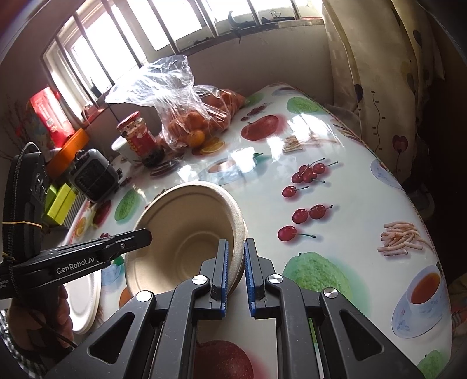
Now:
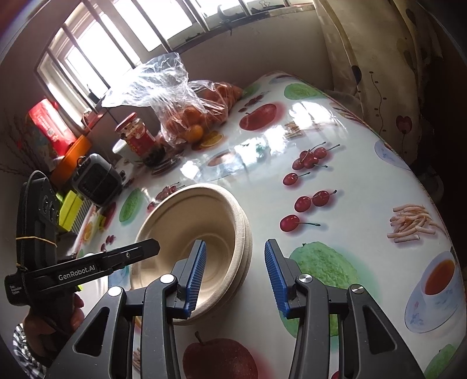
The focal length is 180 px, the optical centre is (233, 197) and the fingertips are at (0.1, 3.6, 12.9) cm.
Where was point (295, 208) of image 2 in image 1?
[292, 219]
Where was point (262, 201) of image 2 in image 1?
[261, 210]
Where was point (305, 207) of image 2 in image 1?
[302, 219]
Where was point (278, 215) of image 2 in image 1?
[276, 225]
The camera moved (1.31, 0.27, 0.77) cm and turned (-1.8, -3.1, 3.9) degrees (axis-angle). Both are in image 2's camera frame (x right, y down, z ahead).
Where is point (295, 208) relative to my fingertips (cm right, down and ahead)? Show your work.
In image 1: (292, 219)
Lens distortion: small
Corrected for the turn = (292, 219) rotated by (1.8, 3.1, -3.9) degrees = (304, 209)
Shift in x = 304 - 295 = 9 px, too small to triangulate
Depth by eye: about 18.4 cm
Right of the camera: about 6.6 cm
Down from the camera: about 1.1 cm
From the fingertips = (right, down, depth) - fingertips = (6.6, 1.1, 18.4) - (0.1, 3.6, 12.9) = (6.5, -2.5, 5.5) cm
Between the fingers? no
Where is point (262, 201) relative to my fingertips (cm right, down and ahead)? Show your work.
In image 1: (261, 210)
Lens distortion: small
Corrected for the turn = (261, 210) rotated by (1.8, 3.1, -3.9) degrees = (272, 202)
Shift in x = 272 - 262 = 10 px
Pixels from centre = 272 - 233 = 39 px
Depth = (focal length * move right - pixels from centre * move ahead) / shift = (180 * 1.31 - 39 * 0.77) / 10 = (235.8 - 30.03) / 10 = 205.77 / 10 = 20.6 cm
Right of the camera = (x - centre x) * depth / focal length = (262 - 233) * 20.6 / 180 = 3.3 cm
Down from the camera = (y - centre y) * depth / focal length = (201 - 197) * 20.6 / 180 = 0.5 cm
From the fingertips = (right, down, depth) - fingertips = (3.3, 0.5, 20.6) - (0.1, 3.6, 12.9) = (3.2, -3.1, 7.7) cm
Between the fingers? no
